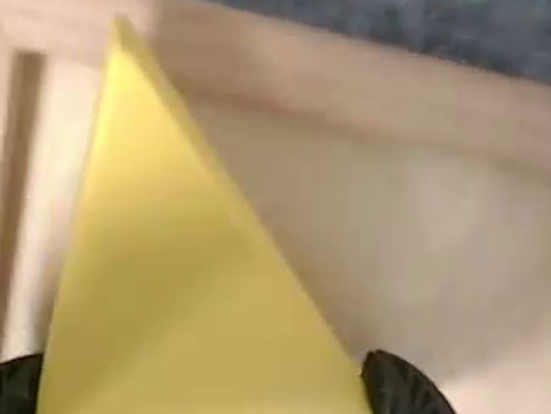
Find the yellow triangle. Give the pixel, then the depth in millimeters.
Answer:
(175, 323), 98 millimeters

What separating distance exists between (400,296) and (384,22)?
0.138 ft

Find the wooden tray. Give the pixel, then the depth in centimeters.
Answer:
(411, 119), 11.0 centimeters

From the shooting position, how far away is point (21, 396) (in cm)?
10.2

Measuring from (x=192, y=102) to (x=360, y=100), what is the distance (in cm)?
2.4

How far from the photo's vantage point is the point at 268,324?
10.0 centimetres

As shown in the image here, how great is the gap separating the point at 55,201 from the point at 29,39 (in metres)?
0.026

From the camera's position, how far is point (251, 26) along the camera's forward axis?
0.103 meters

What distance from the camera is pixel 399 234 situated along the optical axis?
0.397 feet

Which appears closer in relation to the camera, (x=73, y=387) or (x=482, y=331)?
(x=73, y=387)

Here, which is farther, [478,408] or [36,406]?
[478,408]

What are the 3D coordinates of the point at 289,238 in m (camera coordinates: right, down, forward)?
(0.002, 0.005, 0.121)

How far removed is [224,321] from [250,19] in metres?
0.040

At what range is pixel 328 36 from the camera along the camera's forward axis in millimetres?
104

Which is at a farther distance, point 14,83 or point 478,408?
point 478,408

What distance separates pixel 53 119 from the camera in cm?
11.1

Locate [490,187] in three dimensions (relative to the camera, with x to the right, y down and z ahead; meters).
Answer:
(0.031, -0.003, 0.118)

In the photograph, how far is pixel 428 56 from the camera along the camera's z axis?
0.106 meters

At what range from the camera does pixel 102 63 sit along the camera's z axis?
10.3 cm
